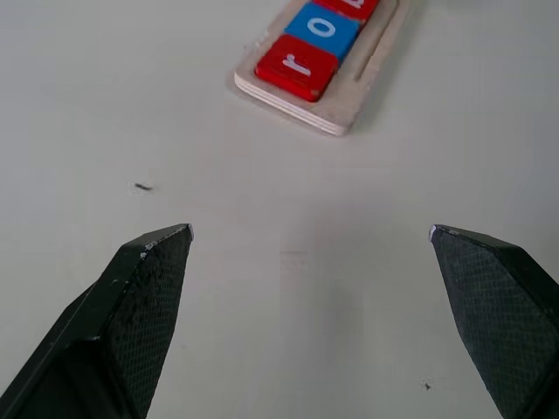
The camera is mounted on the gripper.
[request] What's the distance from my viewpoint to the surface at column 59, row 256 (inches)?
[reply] 4.5in from the camera.
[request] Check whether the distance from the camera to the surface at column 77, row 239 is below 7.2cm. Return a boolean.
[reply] False
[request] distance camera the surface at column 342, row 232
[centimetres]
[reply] That's 13.6cm.
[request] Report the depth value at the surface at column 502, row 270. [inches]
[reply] Roughly 2.7in.
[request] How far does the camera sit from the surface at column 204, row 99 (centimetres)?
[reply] It's 15.3cm away.
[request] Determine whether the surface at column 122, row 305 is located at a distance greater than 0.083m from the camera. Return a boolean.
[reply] False
